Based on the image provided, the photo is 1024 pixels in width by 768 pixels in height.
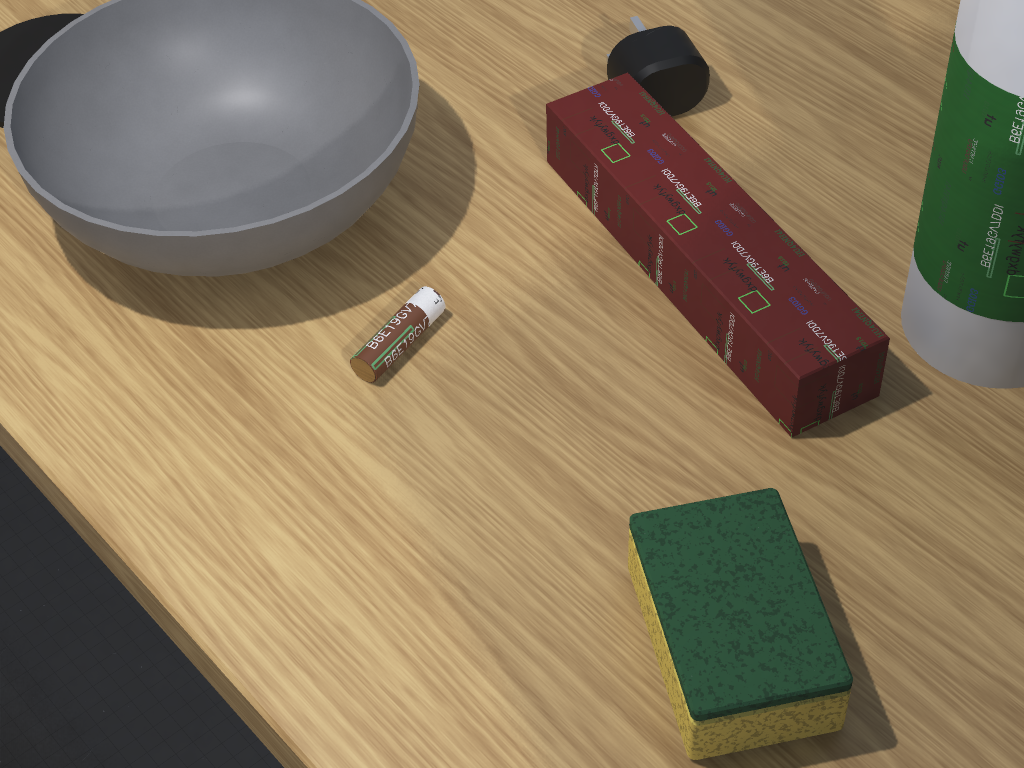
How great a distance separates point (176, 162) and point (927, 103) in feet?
1.197

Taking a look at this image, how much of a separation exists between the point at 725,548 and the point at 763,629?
37 mm

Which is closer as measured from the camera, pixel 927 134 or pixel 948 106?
pixel 948 106

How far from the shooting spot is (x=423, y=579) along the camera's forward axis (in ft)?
2.231

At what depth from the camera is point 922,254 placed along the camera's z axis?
2.364 feet

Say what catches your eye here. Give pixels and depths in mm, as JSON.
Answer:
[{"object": "plug", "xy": [662, 65], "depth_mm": 832}, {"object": "box", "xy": [716, 255], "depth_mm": 742}]

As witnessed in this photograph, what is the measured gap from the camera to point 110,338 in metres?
0.771

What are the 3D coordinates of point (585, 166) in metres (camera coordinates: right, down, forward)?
(0.033, -0.099, 0.801)

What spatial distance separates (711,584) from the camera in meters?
0.634

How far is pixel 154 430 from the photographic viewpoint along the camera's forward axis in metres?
0.735

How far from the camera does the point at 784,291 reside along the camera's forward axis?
2.383ft

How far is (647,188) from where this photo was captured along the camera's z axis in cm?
77.1

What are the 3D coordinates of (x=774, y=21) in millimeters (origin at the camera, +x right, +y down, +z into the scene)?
(135, -187, 909)

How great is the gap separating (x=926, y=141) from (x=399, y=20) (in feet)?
0.911

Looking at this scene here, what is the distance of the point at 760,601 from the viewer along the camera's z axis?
2.062 feet

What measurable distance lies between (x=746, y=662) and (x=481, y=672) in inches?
3.98

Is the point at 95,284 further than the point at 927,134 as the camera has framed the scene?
No

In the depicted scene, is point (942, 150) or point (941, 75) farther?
point (941, 75)
